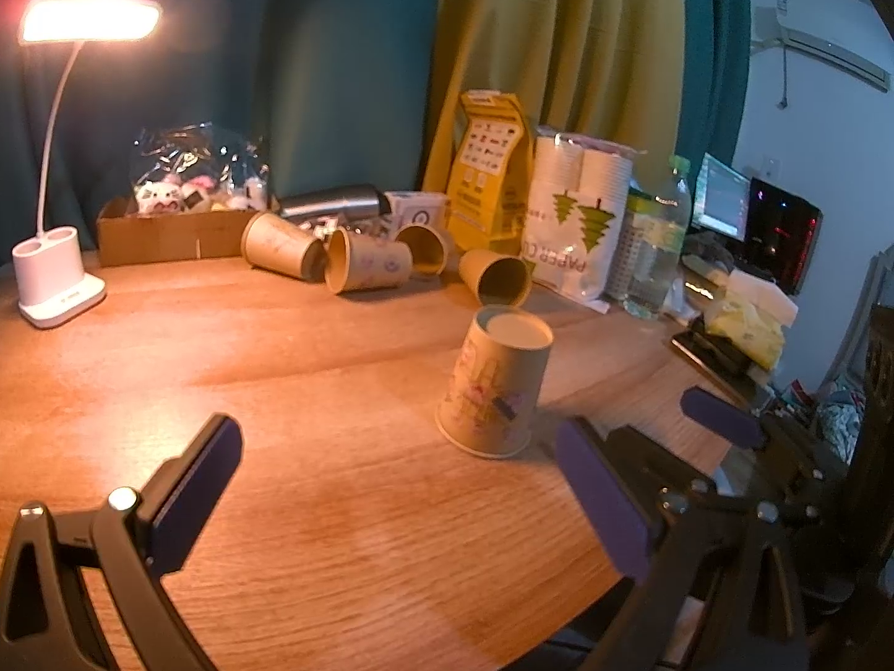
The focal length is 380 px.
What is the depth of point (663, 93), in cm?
66.0
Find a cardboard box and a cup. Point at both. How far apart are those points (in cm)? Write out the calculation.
Cardboard box: at (180, 236), depth ≈ 42.8 cm
Cup: at (486, 406), depth ≈ 22.6 cm
Difference in the image plane ≈ 36.9 cm
Depth difference = 42.8 - 22.6 = 20.2 cm
Total distance = √(difference in the image plane² + depth difference²) = √(36.9² + 20.2²) = 42.1 cm
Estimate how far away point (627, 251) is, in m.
0.47
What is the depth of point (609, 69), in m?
0.60
